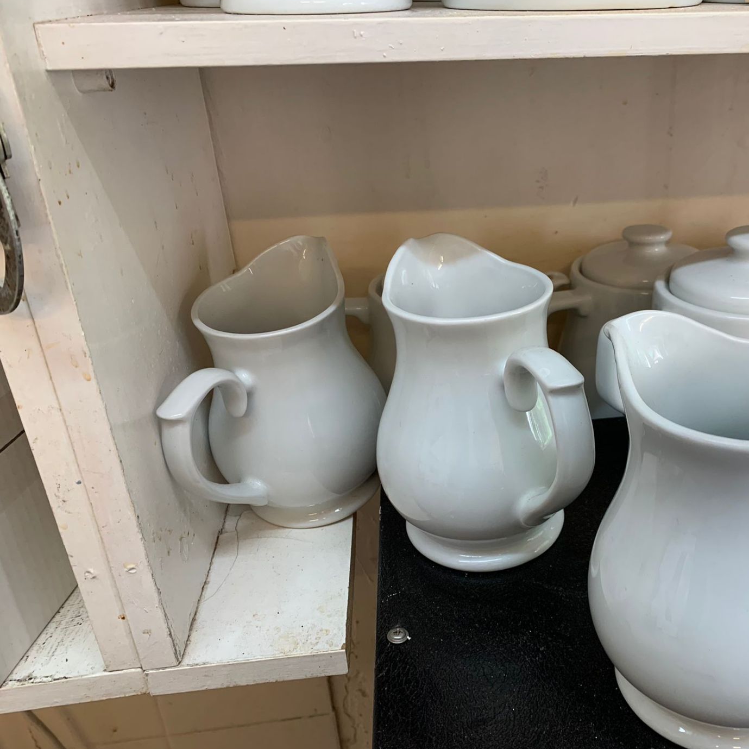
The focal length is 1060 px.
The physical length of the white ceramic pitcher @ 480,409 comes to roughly 16.6 cm.
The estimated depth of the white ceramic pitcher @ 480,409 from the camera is 52.2 cm.
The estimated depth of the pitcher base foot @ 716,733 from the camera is 46.0 cm.
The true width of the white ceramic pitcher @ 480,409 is 9.9 cm.
